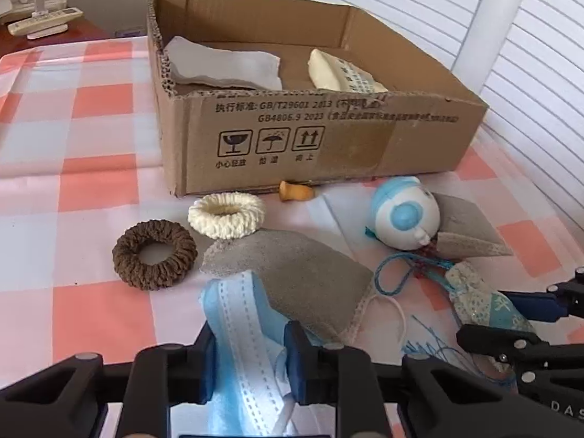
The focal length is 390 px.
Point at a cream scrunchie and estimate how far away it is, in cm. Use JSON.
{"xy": [225, 215], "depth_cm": 22.7}
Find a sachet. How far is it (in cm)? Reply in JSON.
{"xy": [485, 305], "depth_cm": 20.3}
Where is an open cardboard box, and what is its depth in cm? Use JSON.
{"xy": [312, 137], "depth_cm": 24.3}
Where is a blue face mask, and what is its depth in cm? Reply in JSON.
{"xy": [244, 331], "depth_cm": 12.7}
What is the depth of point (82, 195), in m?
0.242
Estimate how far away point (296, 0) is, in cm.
39.6
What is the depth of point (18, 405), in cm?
6.5
